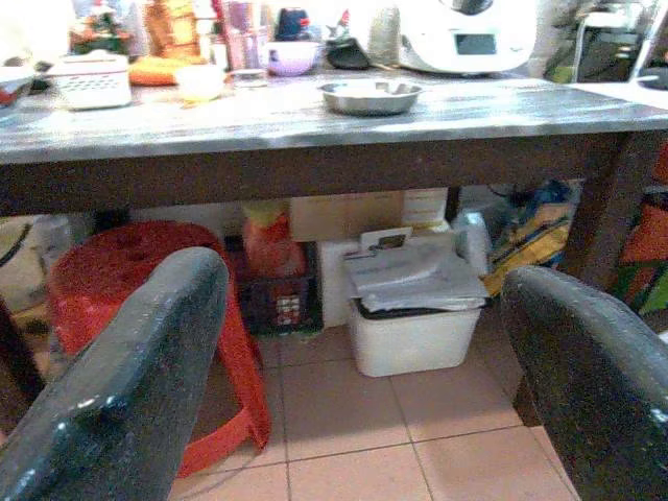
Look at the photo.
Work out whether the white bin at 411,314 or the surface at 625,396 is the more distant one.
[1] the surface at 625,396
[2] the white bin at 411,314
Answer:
2
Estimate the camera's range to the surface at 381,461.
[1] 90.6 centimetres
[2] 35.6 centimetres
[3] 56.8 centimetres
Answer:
1
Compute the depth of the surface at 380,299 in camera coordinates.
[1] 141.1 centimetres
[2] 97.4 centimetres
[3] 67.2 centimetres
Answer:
2
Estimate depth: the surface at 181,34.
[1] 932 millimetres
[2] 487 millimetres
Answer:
1
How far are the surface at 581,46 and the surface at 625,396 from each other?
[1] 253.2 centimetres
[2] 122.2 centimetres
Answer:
2
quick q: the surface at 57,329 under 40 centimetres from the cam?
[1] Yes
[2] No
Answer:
2
